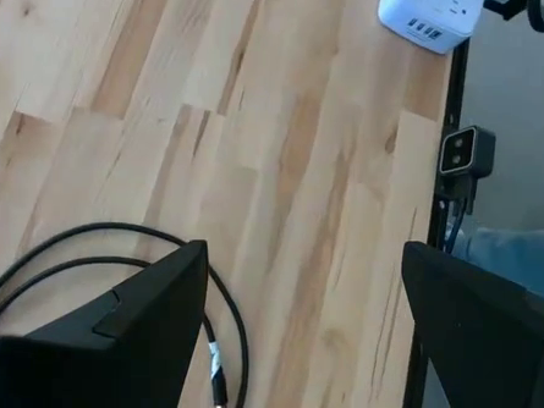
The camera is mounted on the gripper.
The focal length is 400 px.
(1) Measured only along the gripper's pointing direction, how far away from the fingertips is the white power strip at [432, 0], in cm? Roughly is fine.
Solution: 36cm forward.
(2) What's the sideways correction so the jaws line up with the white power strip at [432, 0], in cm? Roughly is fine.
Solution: Roughly 16cm to the right.
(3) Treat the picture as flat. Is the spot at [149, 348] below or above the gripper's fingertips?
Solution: The spot at [149, 348] appears below the gripper's fingertips in the picture.
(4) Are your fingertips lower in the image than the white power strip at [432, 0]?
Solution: Yes.
